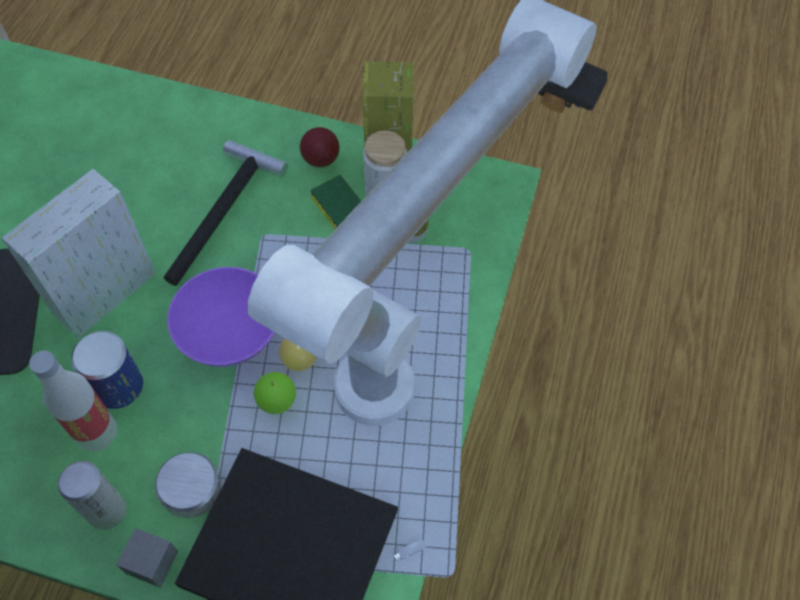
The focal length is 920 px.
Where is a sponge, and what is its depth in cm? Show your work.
Pixel: (335, 200)
Opposite edges: (321, 210), (351, 188)
Size in the image = √((351 − 321)² + (210 − 188)²) = 37 px
True size ≈ 6.4 cm
Distance = focal length × true size ÷ size in the image = 920 × 6.4 ÷ 37 = 159.1 cm
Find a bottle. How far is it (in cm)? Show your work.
Pixel: (74, 403)
Opposite edges: (53, 414), (89, 384)
Size in the image = √((89 − 53)² + (414 − 384)²) = 47 px
True size ≈ 5.8 cm
Distance = focal length × true size ÷ size in the image = 920 × 5.8 ÷ 47 = 113.5 cm
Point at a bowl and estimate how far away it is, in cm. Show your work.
Pixel: (217, 318)
Opposite edges: (204, 271), (231, 365)
Size in the image = √((231 − 204)² + (365 − 271)²) = 98 px
True size ≈ 14.9 cm
Distance = focal length × true size ÷ size in the image = 920 × 14.9 ÷ 98 = 139.9 cm
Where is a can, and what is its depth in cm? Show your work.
Pixel: (187, 484)
Opposite edges: (159, 499), (216, 470)
Size in the image = √((216 − 159)² + (499 − 470)²) = 64 px
True size ≈ 8.3 cm
Distance = focal length × true size ÷ size in the image = 920 × 8.3 ÷ 64 = 119.3 cm
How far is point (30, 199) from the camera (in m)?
1.52
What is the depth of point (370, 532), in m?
1.22
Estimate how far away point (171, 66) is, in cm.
282.0
